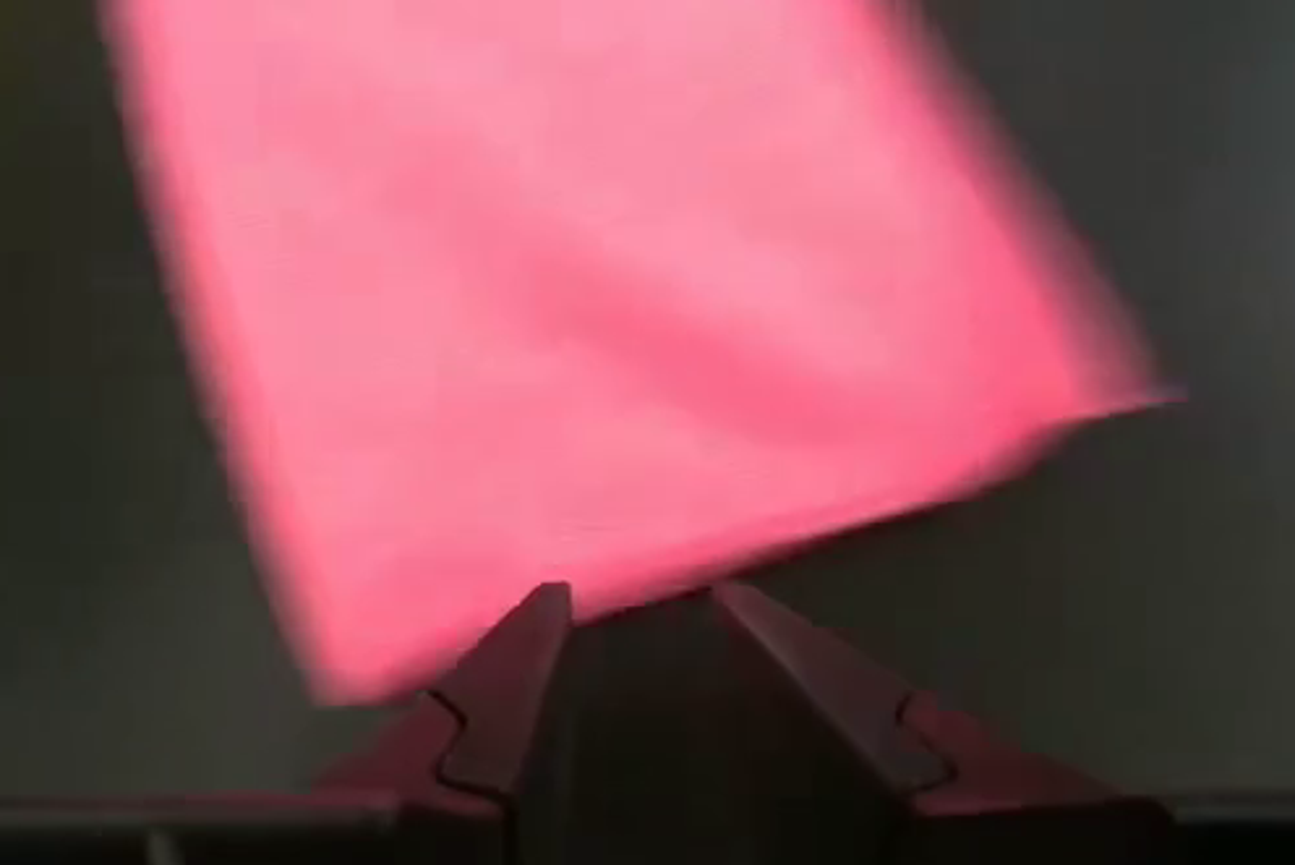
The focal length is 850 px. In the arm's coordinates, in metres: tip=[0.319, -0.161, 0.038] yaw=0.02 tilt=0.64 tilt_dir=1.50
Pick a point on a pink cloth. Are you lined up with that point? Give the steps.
Pink cloth: at (546, 249)
Going straight down, the gripper lands at: (610, 656)
Gap right in the picture ~ -0.011 m
Gap up in the picture ~ 0.075 m
Picture right, in the arm's axes = (cos(yaw), sin(yaw)) = (cos(0.02), sin(0.02)) = (1.000, 0.020)
Picture up, in the arm's axes = (-sin(yaw), cos(yaw)) = (-0.020, 1.000)
Move = gap right * picture right + gap up * picture up = -0.011 * (1.000, 0.020) + 0.075 * (-0.020, 1.000) = (-0.012, 0.075) m
Target = tip + move = (0.319, -0.161) + (-0.012, 0.075) = (0.307, -0.086) m
Distance to move = sqrt((-0.012)**2 + 0.075**2) = 0.076 m
Lined up (within 0.02 m)? 0.076 >= 0.02, so no
